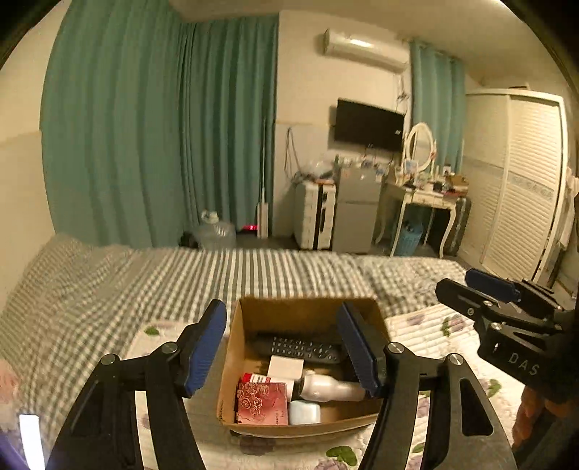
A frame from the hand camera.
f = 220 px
(1) Is pixel (281, 106) nearer the camera than the white bottle near (326, 389), or is it the reverse?
Solution: the white bottle near (326, 389)
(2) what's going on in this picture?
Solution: a black gripper is held over an open cardboard box of small items on a bed, in a bedroom with green curtains, a wall-mounted tv and a dressing table.
(3) At what distance from the camera does the red rose-patterned case near (262, 403) appear (cm)?
Solution: approximately 24.6 cm
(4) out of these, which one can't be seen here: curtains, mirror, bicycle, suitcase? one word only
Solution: bicycle
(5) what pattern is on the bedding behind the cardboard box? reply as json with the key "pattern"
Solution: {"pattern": "checkered"}
